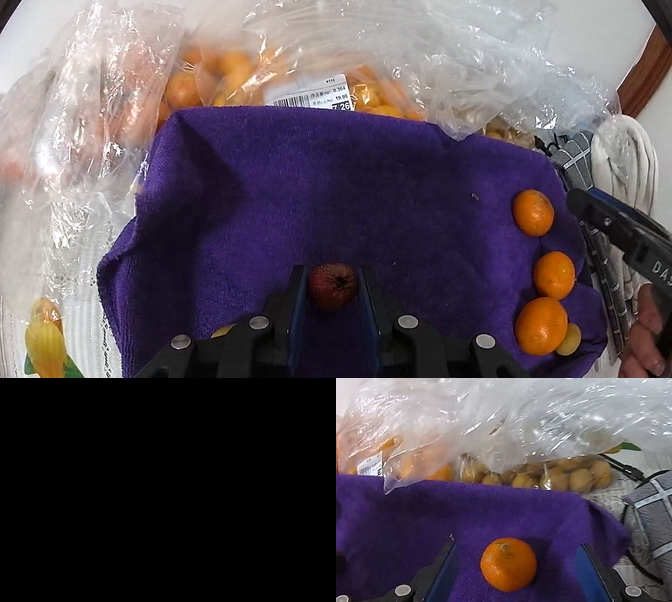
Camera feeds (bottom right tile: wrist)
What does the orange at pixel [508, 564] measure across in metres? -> 0.041m
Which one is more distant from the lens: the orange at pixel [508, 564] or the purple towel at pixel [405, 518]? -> The purple towel
